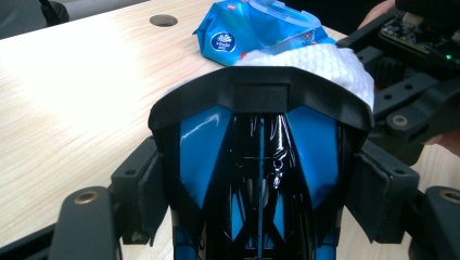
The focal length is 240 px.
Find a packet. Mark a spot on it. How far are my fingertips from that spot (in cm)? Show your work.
Where the fingertips would meet: pixel (250, 145), depth ≈ 11.4 cm
Packet: pixel (244, 25), depth ≈ 31.4 cm
Forward = object depth - fingertip depth = 31.4 - 11.4 = 20.0 cm
Right of the fingertips ≈ 1.0 cm
Down from the fingertips ≈ -14.8 cm
Straight-line distance = √(forward² + right² + down²) = √(20.0² + 1.0² + (-14.8)²) = 24.9 cm
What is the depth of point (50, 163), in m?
0.214
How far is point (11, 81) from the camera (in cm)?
27.5
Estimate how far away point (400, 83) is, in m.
0.109
